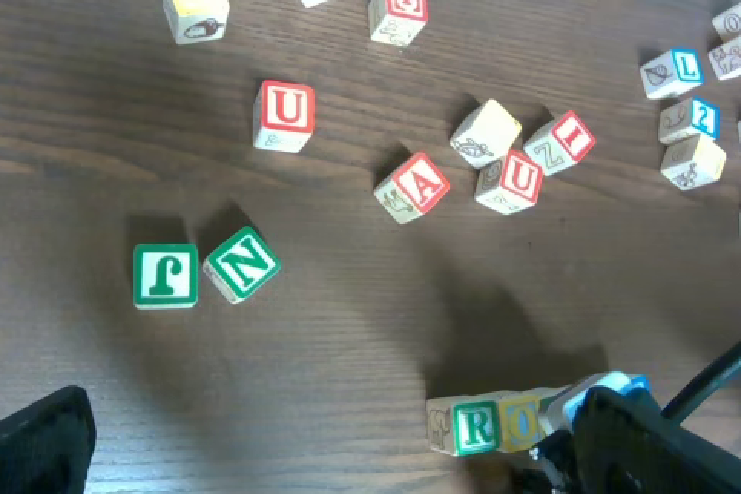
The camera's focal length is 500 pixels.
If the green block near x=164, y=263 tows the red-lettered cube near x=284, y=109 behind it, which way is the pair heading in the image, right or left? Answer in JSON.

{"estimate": "left"}

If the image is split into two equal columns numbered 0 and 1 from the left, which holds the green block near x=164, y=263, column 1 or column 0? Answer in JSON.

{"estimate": "column 0"}

